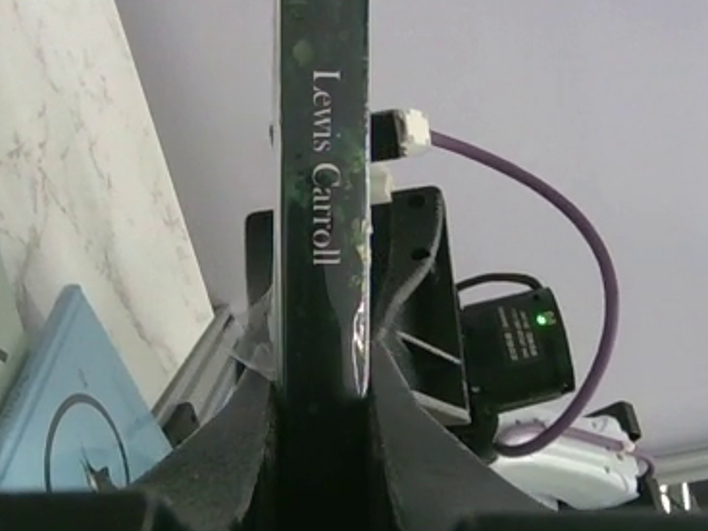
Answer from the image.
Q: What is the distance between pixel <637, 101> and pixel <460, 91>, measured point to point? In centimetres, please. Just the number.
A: 17.3
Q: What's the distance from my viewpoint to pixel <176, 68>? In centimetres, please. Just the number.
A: 74.9
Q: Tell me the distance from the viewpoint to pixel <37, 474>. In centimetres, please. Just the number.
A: 8.5
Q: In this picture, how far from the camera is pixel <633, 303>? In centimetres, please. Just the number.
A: 81.0
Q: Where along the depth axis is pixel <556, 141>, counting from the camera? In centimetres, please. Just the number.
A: 75.9
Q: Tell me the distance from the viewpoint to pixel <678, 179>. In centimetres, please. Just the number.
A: 76.6
